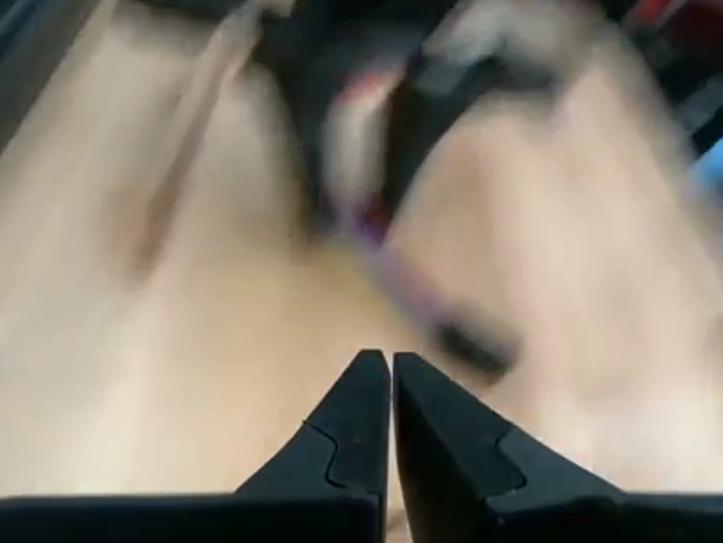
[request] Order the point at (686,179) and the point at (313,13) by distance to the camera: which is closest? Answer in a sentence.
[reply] Depth-wise, of the point at (686,179) and the point at (313,13), the nearer is the point at (313,13).
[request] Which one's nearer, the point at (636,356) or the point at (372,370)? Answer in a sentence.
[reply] Comparing how far the point at (636,356) and the point at (372,370) are from the camera, the nearer is the point at (372,370).
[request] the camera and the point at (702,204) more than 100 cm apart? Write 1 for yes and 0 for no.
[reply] 0
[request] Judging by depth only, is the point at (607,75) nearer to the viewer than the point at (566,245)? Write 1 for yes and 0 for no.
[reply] 0
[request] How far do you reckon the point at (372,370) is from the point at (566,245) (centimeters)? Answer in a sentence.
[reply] The actual distance between the point at (372,370) and the point at (566,245) is close to 26.2 cm.
